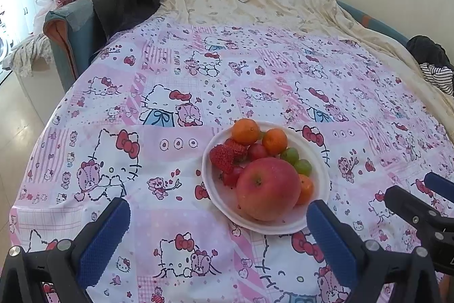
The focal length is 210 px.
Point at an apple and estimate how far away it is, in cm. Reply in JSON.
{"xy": [267, 189], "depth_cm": 22.3}
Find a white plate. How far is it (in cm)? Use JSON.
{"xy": [222, 196], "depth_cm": 27.3}
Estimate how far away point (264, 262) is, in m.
0.217
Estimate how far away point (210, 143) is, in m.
0.314
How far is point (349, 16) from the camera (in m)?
0.967
